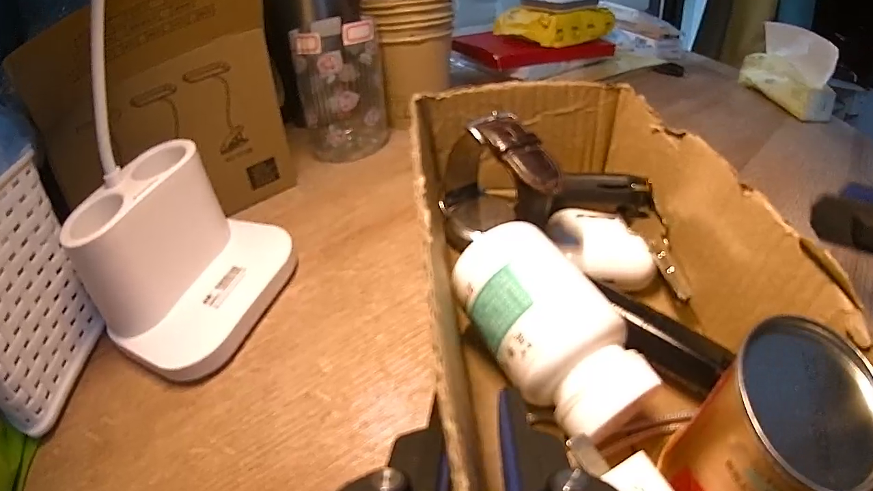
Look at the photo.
[request] In the real world, how wide is the white pill bottle, in cm?
[reply] 4.0 cm
[request] Work out how far the gold tin can is from the camera's viewpoint. (Unit: cm)
[reply] 7.0 cm
[request] How far off is the white pill bottle from whoever took this picture, in cm?
[reply] 12.2 cm
